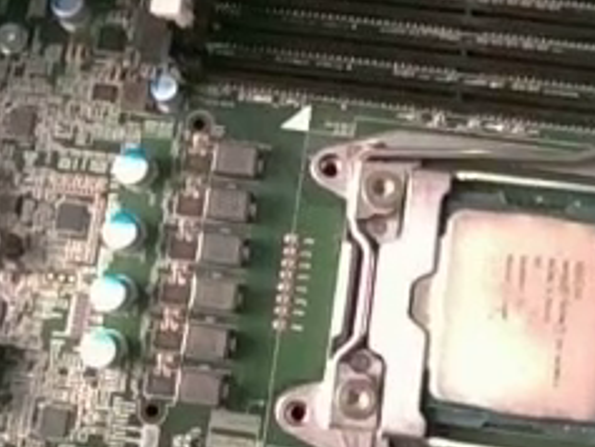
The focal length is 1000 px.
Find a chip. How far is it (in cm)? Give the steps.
Position in the image: (528, 290)
Endpoints: (516, 418), (532, 215)
Apparent span = sqrt((532 - 516)^2 + (418 - 215)^2) = 204 px
True span ≈ 4.3 cm
Depth = focal length * true span / apparent span = 1000 * 4.3 / 204 = 21.1 cm
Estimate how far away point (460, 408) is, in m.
0.212
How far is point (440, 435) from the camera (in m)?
0.214
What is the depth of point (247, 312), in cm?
22.5
